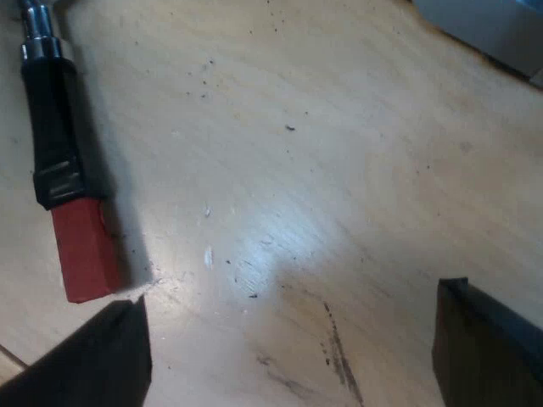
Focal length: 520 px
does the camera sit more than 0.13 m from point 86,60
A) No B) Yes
B)
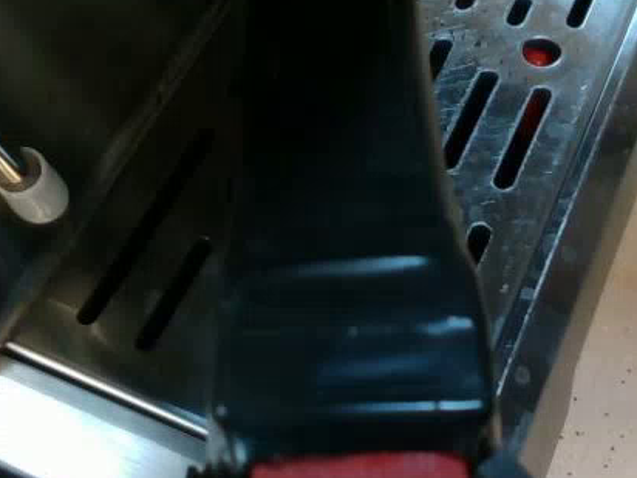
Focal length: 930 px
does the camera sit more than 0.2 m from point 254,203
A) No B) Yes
A)
